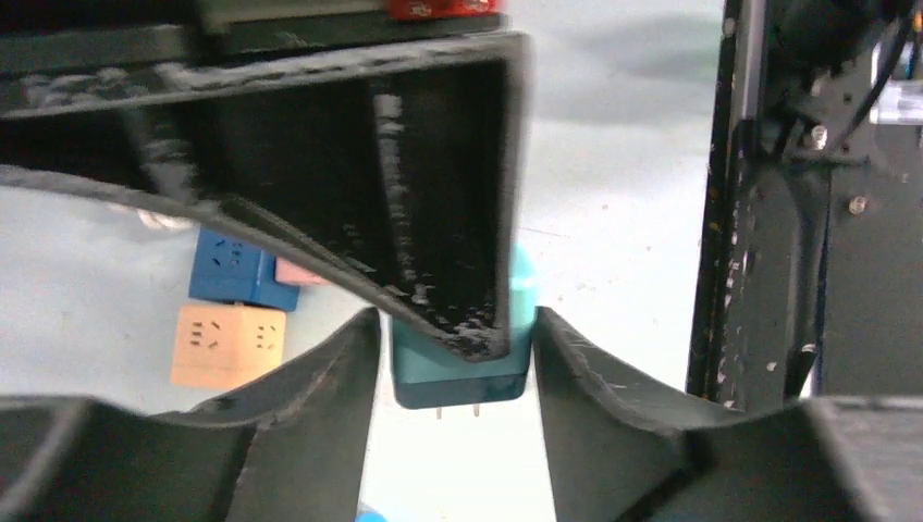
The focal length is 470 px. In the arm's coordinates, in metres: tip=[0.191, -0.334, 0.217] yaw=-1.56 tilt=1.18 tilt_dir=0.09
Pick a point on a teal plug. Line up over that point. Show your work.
Teal plug: pixel (457, 381)
Spot straight below the gripper: (457, 317)
Gap right in the picture ≈ 0.002 m
Gap up in the picture ≈ -0.020 m
Picture right, in the arm's axes = (cos(yaw), sin(yaw)) = (cos(-1.56), sin(-1.56)) = (0.011, -1.000)
Picture up, in the arm's axes = (-sin(yaw), cos(yaw)) = (1.000, 0.011)
Move = gap right * picture right + gap up * picture up = 0.002 * (0.011, -1.000) + (-0.020) * (1.000, 0.011) = (-0.020, -0.002) m
Target = tip + move = (0.191, -0.334) + (-0.020, -0.002) = (0.171, -0.336) m
Distance to move = sqrt((-0.020)^2 + (-0.002)^2) = 0.02010 m
Already lined up (within 0.02 m)? 0.02010 >= 0.02, so no
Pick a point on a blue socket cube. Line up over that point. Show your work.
Blue socket cube: pixel (229, 266)
Spot straight below the gripper: (457, 317)
Gap right in the picture ≈ -0.197 m
Gap up in the picture ≈ 0.067 m
Picture right, in the arm's axes = (cos(yaw), sin(yaw)) = (cos(-1.56), sin(-1.56)) = (0.011, -1.000)
Picture up, in the arm's axes = (-sin(yaw), cos(yaw)) = (1.000, 0.011)
Move = gap right * picture right + gap up * picture up = -0.197 * (0.011, -1.000) + 0.067 * (1.000, 0.011) = (0.065, 0.198) m
Target = tip + move = (0.191, -0.334) + (0.065, 0.198) = (0.256, -0.136) m
Distance to move = sqrt(0.065^2 + 0.198^2) = 0.208 m
Already lined up (within 0.02 m)? 0.208 >= 0.02, so no
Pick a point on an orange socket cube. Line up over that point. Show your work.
Orange socket cube: pixel (226, 345)
Spot straight below the gripper: (457, 317)
Gap right in the picture ≈ -0.188 m
Gap up in the picture ≈ 0.010 m, after correcting for the viewing angle (in raw pixels, the point is below the landing spot)
Picture right, in the arm's axes = (cos(yaw), sin(yaw)) = (cos(-1.56), sin(-1.56)) = (0.011, -1.000)
Picture up, in the arm's axes = (-sin(yaw), cos(yaw)) = (1.000, 0.011)
Move = gap right * picture right + gap up * picture up = -0.188 * (0.011, -1.000) + 0.010 * (1.000, 0.011) = (0.008, 0.188) m
Target = tip + move = (0.191, -0.334) + (0.008, 0.188) = (0.199, -0.146) m
Distance to move = sqrt(0.008^2 + 0.188^2) = 0.188 m
Already lined up (within 0.02 m)? 0.188 >= 0.02, so no
